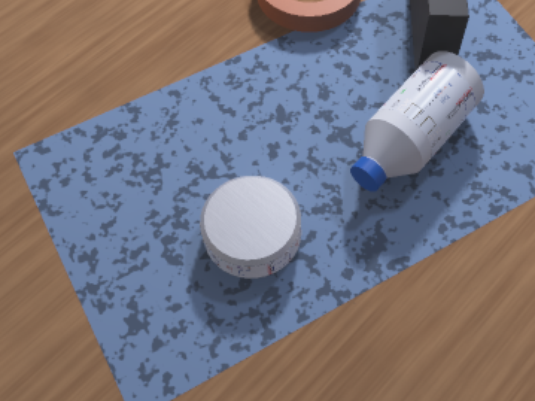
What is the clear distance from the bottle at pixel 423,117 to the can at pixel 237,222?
about 55 mm
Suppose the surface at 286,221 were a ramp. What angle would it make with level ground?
about 1 degree
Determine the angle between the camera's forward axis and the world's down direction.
about 28 degrees
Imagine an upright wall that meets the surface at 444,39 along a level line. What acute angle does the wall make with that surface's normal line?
about 90 degrees
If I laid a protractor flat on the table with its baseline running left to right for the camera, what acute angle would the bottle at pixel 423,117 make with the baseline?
about 49 degrees
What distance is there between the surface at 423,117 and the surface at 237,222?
about 184 mm
